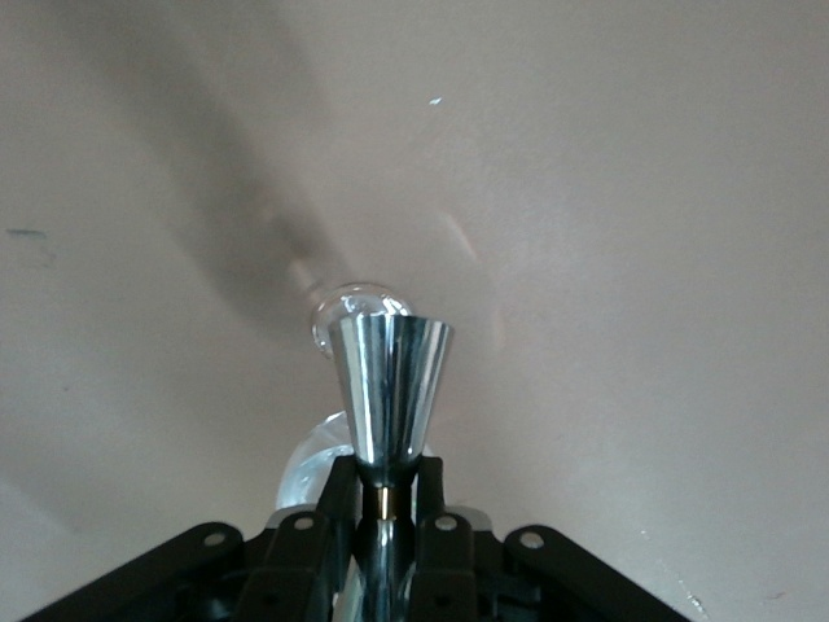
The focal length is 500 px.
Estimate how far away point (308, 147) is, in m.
0.28
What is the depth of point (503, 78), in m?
0.27
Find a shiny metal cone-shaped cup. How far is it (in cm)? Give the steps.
Pixel: (386, 355)
Edge pixels: (391, 315), (391, 486)
Apparent size = 486 - 315 = 171 px
Physical size: about 4.9 cm
Distance = focal length * physical size / apparent size = 500 * 4.9 / 171 = 14.3 cm
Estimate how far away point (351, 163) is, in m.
0.28
